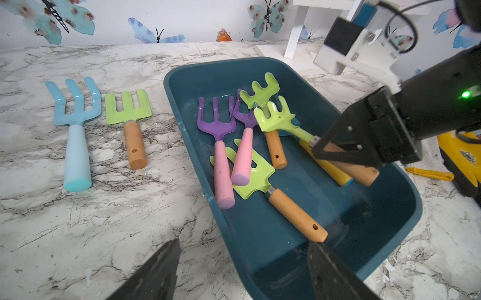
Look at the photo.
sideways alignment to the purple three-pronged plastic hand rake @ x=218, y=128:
4.4 cm to the left
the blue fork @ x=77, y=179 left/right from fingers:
19.9 cm to the left
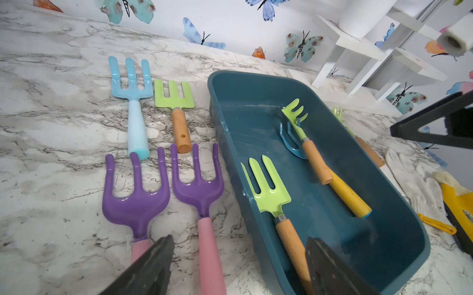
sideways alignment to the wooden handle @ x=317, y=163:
13.8 cm to the right
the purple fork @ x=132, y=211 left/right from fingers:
12.0 cm to the left
